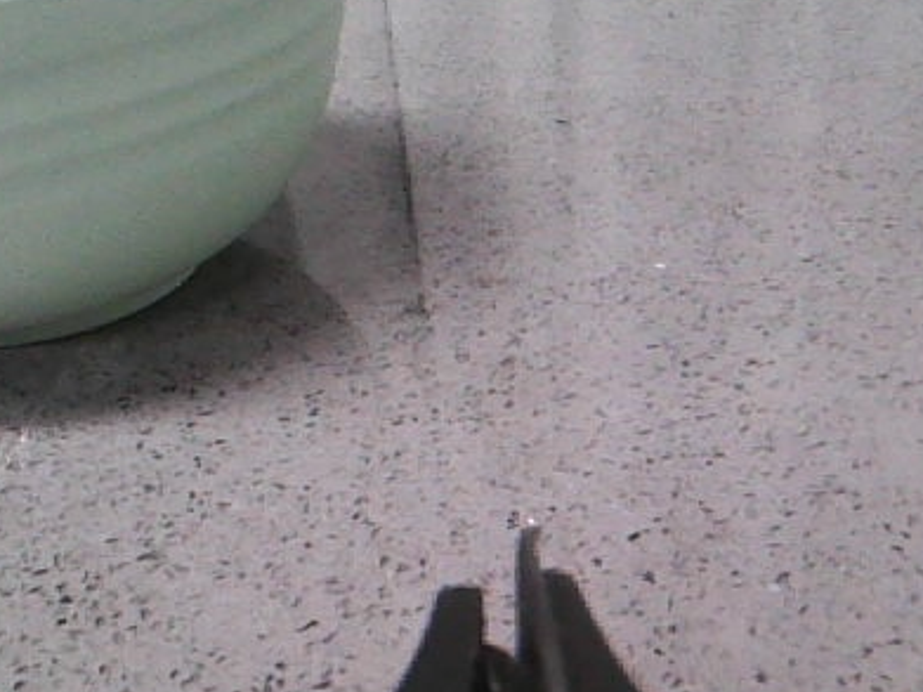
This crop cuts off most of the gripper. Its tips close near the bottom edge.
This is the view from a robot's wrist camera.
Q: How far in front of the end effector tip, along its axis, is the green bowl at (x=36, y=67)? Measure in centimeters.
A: 12.2 cm
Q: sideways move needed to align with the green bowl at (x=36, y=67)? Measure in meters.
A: 0.087 m left
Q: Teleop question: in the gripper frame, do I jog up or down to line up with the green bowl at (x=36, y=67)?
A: up
